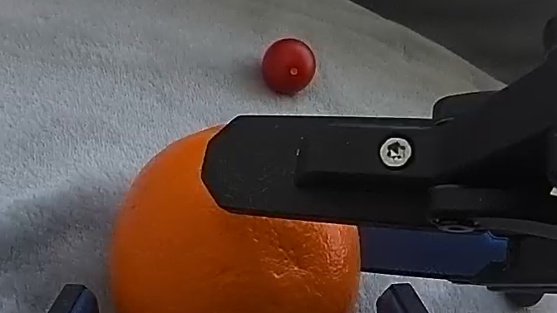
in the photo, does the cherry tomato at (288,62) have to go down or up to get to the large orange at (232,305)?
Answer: Down
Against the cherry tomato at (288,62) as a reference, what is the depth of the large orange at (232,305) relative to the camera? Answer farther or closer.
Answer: Closer
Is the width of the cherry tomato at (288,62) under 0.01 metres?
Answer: Nope
